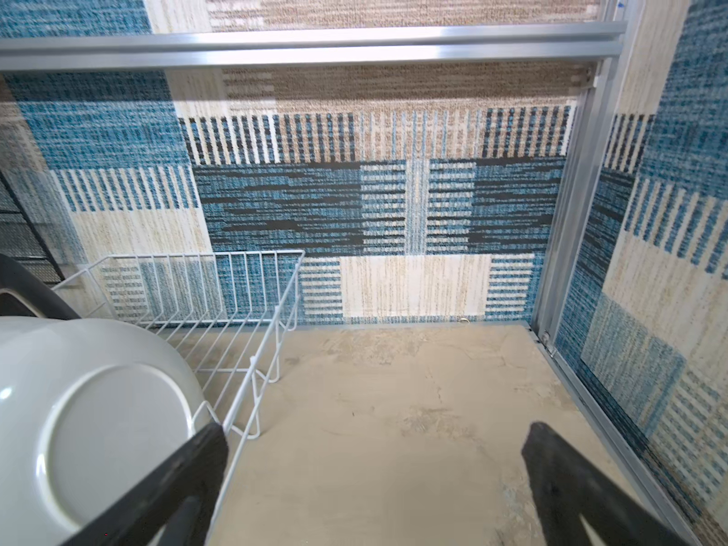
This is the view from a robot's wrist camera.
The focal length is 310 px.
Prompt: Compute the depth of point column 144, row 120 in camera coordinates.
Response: Around 0.442 m.

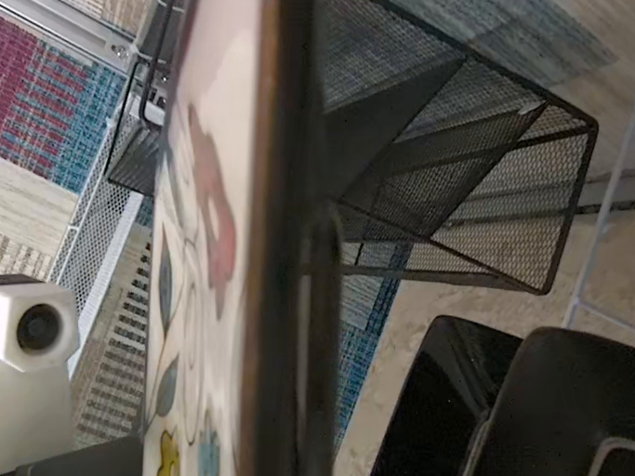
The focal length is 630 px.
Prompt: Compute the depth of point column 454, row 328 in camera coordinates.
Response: Around 0.301 m.

